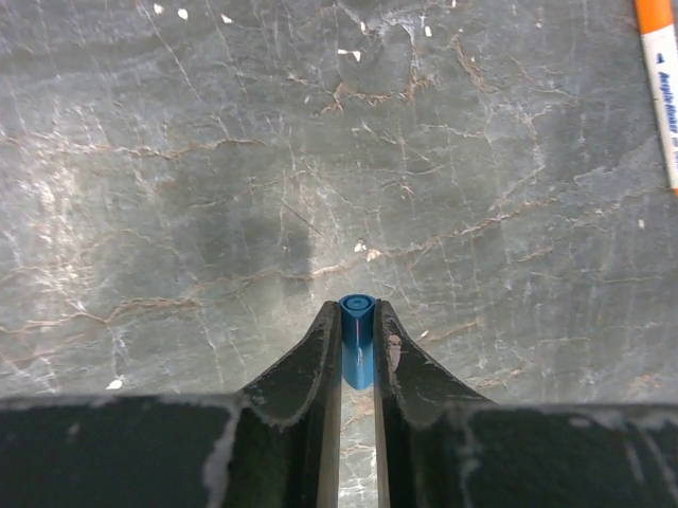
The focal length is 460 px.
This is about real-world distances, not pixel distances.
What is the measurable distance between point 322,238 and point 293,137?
0.135 feet

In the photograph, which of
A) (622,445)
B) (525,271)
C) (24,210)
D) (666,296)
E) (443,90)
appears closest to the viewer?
(622,445)

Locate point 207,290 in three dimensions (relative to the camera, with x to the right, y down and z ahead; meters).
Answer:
(-0.050, 0.014, 0.175)

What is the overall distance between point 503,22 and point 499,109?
0.035m

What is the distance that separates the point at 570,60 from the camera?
201mm

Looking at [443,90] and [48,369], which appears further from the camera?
[443,90]

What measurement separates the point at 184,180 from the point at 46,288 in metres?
0.058

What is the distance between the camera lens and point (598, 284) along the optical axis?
0.245m

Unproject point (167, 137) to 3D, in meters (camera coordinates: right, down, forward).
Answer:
(-0.058, -0.040, 0.157)

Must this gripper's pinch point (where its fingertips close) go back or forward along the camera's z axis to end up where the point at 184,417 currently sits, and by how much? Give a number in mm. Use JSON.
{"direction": "back", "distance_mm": 115}

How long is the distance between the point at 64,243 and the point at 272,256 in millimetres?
70

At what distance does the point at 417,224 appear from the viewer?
0.198 m

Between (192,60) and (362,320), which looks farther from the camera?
(192,60)

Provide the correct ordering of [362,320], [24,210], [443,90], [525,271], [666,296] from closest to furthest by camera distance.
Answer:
[362,320], [24,210], [443,90], [525,271], [666,296]

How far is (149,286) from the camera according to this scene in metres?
0.168

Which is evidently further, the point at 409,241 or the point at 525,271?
the point at 525,271

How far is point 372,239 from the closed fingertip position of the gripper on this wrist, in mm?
50

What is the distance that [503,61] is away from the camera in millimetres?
191

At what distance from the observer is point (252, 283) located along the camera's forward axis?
0.180m

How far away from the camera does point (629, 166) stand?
0.230m

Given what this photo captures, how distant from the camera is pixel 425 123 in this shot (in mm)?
187

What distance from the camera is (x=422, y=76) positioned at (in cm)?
18.1

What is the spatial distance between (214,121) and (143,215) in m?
0.041

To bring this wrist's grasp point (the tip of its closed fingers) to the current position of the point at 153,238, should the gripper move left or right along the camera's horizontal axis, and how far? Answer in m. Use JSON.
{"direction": "left", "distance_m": 0.072}

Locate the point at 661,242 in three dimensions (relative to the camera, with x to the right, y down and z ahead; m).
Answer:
(0.187, -0.006, 0.253)

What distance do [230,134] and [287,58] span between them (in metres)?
0.034

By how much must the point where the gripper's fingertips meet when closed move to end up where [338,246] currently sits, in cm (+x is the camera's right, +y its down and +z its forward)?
(-0.6, -2.2, 3.9)
